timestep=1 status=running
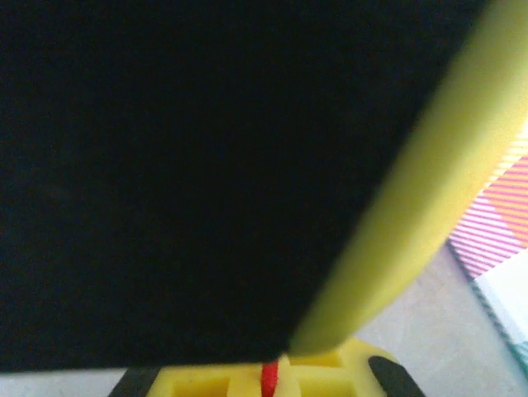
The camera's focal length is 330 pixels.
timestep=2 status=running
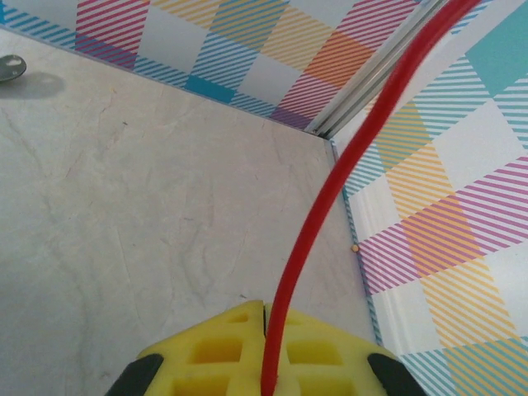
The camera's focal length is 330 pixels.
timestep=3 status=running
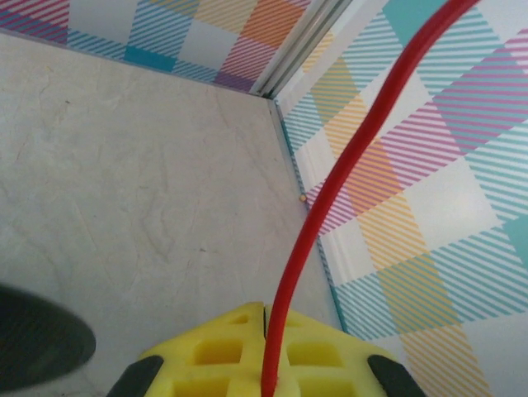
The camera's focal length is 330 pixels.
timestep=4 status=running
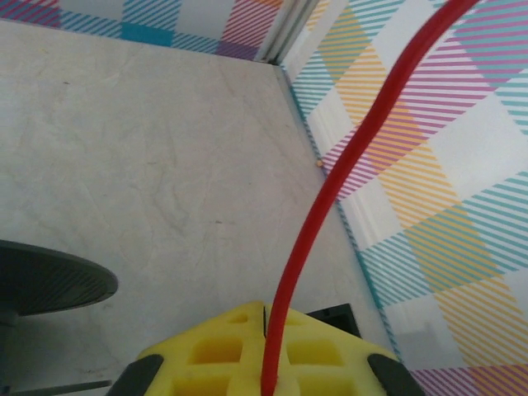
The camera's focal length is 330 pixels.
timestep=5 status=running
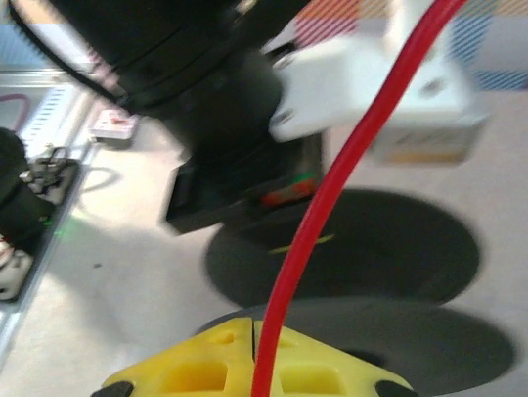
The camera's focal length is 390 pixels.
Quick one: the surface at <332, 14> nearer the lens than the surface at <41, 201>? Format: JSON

{"value": false}

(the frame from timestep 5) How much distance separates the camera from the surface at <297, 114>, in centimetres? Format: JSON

{"value_cm": 15.7}

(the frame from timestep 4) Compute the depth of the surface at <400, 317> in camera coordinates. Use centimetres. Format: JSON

{"value_cm": 45.3}

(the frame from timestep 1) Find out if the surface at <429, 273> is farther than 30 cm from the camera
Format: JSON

{"value": true}

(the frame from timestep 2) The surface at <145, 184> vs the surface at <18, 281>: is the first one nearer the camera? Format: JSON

{"value": false}

